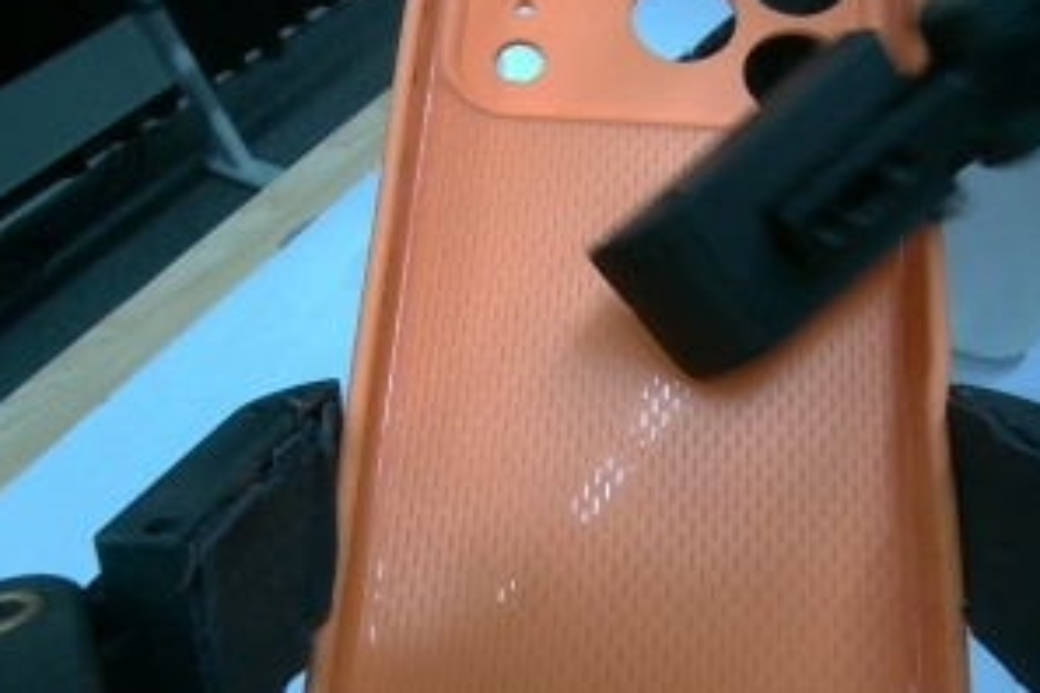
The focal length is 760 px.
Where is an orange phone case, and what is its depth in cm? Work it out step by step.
Location: (646, 628)
Endpoints: (351, 402), (940, 402)
Apparent size = 940 - 351 = 589 px
Real size ≈ 6.8 cm
Depth = focal length × real size / apparent size = 760 × 6.8 / 589 = 8.8 cm
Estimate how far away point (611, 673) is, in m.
0.09
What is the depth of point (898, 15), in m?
0.12
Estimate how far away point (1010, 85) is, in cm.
8.0
